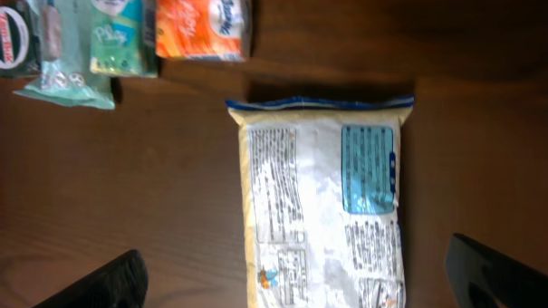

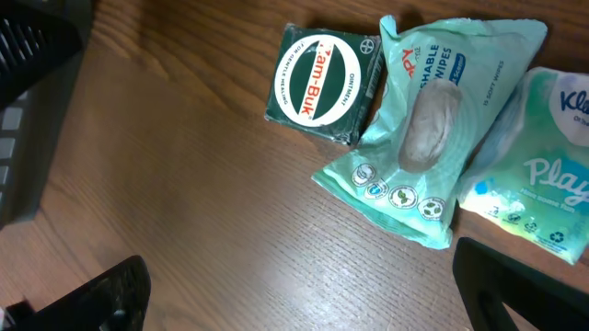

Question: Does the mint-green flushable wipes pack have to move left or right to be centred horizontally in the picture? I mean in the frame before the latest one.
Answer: Right

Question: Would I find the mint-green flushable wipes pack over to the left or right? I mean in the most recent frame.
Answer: Right

